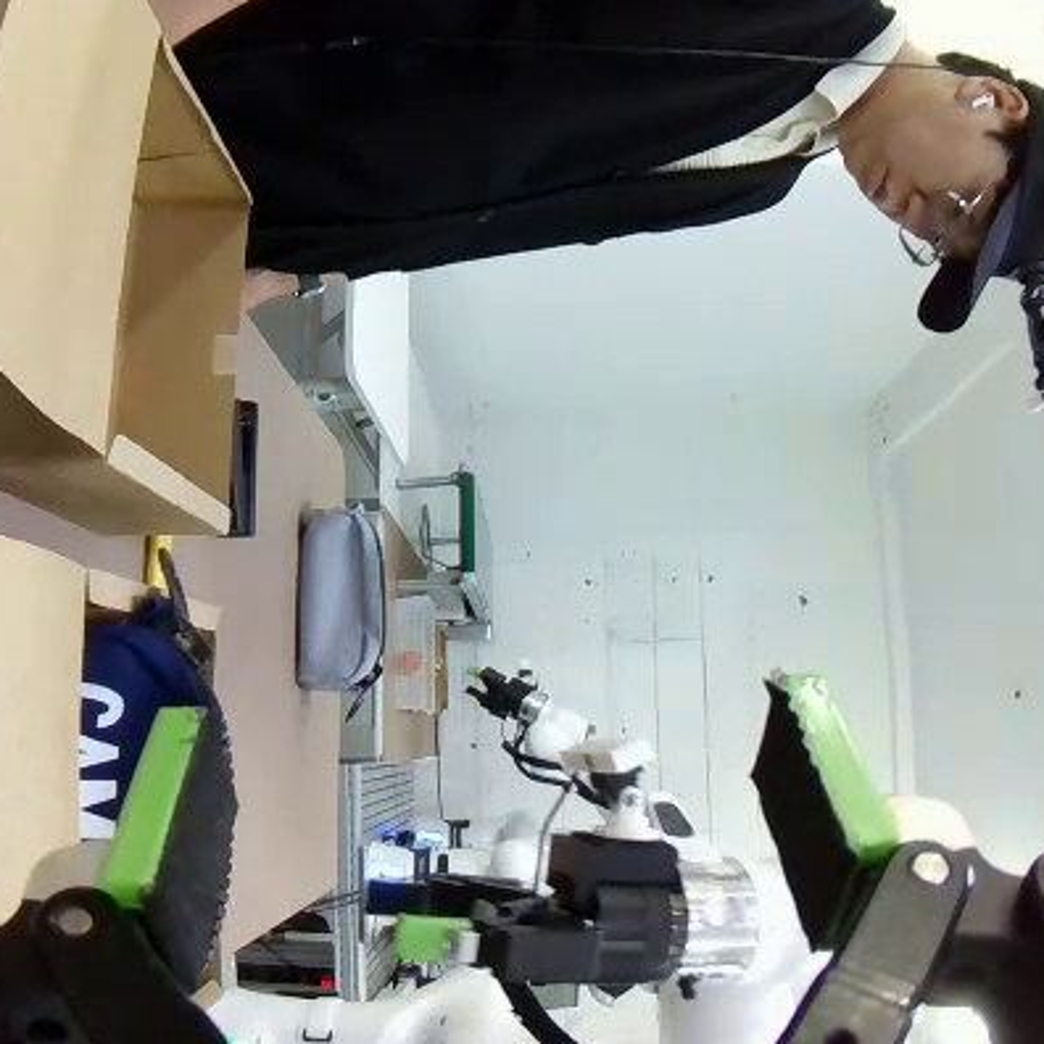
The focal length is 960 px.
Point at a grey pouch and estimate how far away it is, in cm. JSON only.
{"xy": [338, 594], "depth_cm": 109.3}
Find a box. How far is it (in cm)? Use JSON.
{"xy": [67, 220], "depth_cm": 34.8}
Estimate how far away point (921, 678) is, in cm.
338.4
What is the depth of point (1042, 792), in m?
2.388
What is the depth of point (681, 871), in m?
0.508
